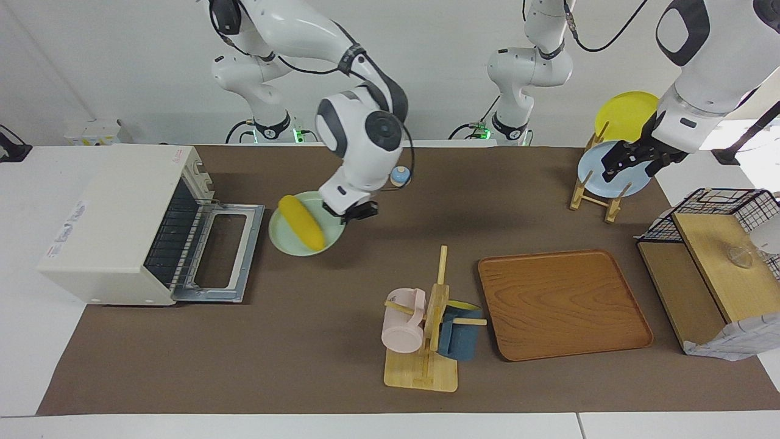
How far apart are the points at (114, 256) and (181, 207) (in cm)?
31.2
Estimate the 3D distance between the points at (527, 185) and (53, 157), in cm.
149.1
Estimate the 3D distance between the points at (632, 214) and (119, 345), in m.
1.387
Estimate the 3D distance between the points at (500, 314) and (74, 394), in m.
0.950
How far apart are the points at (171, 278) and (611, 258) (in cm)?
113.1
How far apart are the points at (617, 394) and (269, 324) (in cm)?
79.3
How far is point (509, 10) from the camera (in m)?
1.507
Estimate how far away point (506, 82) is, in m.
1.154
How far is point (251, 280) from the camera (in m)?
0.946
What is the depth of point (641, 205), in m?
1.122
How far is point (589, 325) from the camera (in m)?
0.899
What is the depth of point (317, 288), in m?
0.947
